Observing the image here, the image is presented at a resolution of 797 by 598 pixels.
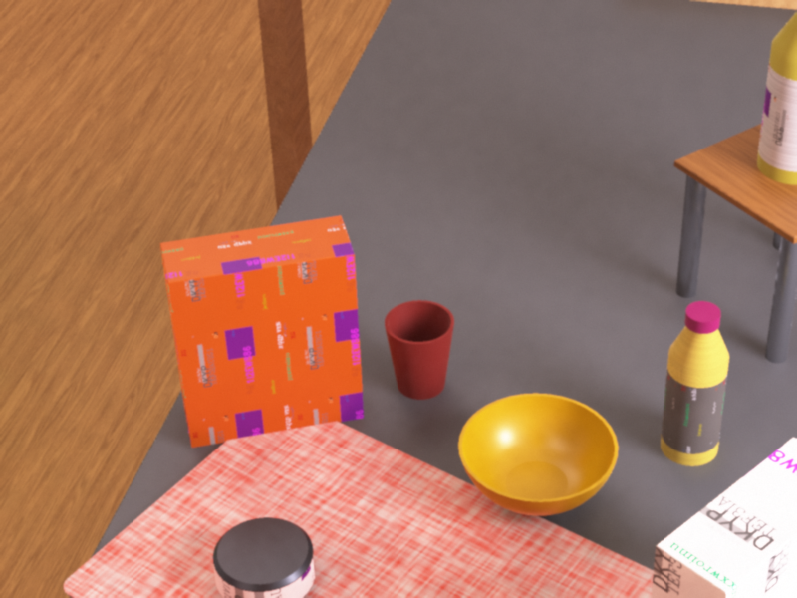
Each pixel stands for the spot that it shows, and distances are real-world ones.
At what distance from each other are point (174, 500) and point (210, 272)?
21.5cm

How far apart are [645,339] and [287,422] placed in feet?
1.229

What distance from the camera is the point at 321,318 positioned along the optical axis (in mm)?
1474

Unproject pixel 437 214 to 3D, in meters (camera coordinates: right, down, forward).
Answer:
(0.044, -0.094, 1.824)

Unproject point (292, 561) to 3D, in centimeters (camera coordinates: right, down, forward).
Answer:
(-8.9, 22.0, 136.3)

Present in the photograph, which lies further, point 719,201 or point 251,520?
point 719,201

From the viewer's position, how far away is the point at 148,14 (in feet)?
12.081

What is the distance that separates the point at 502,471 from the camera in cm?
148.4

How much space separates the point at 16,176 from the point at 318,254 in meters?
1.864

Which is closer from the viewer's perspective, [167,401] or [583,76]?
[583,76]

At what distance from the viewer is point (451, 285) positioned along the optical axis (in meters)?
1.720

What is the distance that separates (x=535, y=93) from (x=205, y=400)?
2.364 feet

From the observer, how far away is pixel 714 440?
1.483 metres

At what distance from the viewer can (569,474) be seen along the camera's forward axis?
147.9cm

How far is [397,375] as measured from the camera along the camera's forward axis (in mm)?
1572

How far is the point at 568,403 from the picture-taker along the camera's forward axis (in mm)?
1492

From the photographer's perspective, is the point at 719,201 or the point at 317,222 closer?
the point at 317,222

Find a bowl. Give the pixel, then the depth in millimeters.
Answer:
[538, 452], 1501 millimeters

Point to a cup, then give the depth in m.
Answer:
(419,347), 1.525 m
